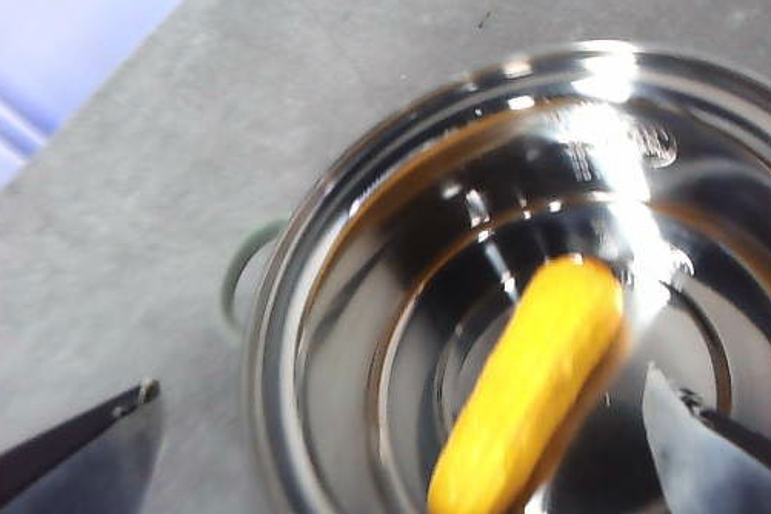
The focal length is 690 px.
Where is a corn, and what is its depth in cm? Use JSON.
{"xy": [564, 325], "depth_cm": 29.0}
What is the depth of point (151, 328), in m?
0.497
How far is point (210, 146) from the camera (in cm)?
57.1
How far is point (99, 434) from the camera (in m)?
0.104
